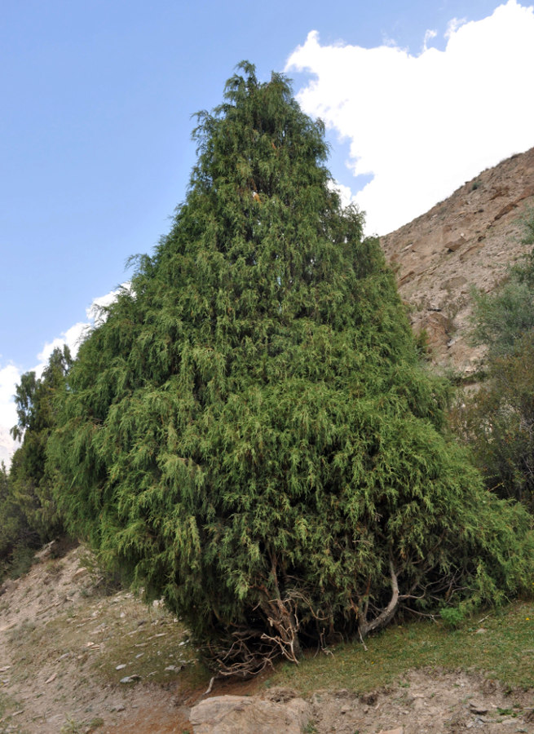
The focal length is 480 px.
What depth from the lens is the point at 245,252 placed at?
7.86m

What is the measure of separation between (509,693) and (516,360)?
867 centimetres

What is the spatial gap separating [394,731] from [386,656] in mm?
1817

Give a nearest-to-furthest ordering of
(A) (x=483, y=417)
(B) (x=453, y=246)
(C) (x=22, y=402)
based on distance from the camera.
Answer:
(A) (x=483, y=417) → (C) (x=22, y=402) → (B) (x=453, y=246)

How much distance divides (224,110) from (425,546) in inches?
326

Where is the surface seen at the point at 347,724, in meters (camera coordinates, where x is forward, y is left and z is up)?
(4.81, -0.82, -3.62)

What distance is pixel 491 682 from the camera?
4688mm

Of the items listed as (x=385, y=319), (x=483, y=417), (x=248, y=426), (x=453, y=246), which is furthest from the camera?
(x=453, y=246)

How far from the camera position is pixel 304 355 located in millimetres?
7156

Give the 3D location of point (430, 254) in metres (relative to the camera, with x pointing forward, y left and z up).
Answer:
(33.50, -11.49, 7.90)

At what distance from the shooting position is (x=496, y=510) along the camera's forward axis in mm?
7562

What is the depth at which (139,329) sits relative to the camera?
301 inches

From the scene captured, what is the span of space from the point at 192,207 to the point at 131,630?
34.4 ft

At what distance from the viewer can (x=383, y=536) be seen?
6531 millimetres

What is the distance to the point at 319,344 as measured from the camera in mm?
7246

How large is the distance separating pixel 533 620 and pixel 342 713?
2873 millimetres

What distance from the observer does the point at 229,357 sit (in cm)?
735

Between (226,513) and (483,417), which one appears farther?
(483,417)

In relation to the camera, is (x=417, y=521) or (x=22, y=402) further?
(x=22, y=402)

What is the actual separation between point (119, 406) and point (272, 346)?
2.47 metres

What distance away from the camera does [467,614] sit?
22.4ft

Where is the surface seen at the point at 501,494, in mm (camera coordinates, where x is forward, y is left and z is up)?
(10820, -5346, -2905)

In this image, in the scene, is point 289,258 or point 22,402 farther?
point 22,402
